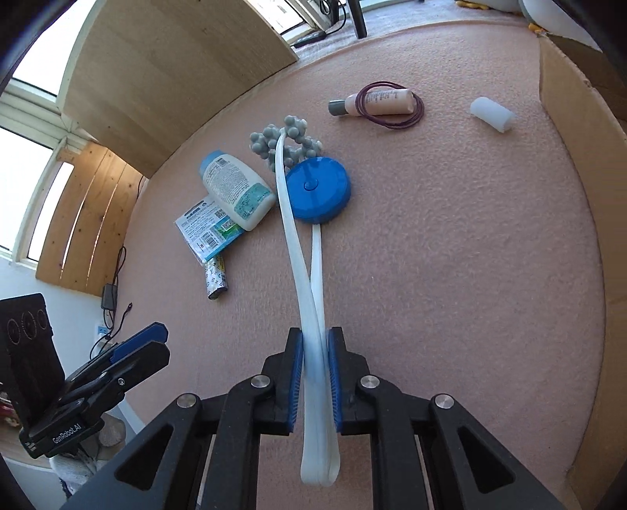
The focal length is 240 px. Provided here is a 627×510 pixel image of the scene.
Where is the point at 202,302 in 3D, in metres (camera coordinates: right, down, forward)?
(-0.112, 0.030, 0.223)

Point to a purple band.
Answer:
(380, 103)

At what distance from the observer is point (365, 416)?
0.212ft

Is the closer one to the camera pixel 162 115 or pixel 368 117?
pixel 368 117

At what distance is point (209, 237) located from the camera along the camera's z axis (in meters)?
0.20

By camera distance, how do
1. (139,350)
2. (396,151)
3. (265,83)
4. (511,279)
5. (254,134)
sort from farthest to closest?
1. (265,83)
2. (254,134)
3. (396,151)
4. (139,350)
5. (511,279)

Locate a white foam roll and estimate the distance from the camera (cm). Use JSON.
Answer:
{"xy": [492, 114], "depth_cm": 9.9}

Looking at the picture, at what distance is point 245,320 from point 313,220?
0.09 metres

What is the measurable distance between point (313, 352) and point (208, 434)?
63 millimetres

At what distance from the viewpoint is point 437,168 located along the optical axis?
0.412 ft

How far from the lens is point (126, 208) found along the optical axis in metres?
0.56

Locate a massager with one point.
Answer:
(302, 275)

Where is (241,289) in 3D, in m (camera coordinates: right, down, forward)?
(-0.061, 0.015, 0.193)

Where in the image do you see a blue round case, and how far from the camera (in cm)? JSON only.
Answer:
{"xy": [318, 190], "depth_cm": 15.3}

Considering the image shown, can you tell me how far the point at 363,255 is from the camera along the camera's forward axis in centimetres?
14.1

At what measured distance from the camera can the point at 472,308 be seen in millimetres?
100

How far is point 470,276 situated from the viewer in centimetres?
10.5

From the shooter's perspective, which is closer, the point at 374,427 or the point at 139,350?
the point at 374,427

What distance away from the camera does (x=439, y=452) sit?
0.159 feet

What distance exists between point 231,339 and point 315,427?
0.11 metres

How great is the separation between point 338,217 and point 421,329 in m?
0.09
